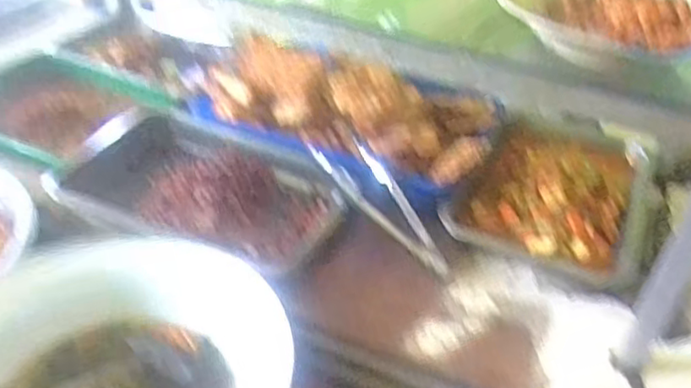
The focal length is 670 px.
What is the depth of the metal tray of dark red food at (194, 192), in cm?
74.7
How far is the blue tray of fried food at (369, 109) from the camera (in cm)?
82.6
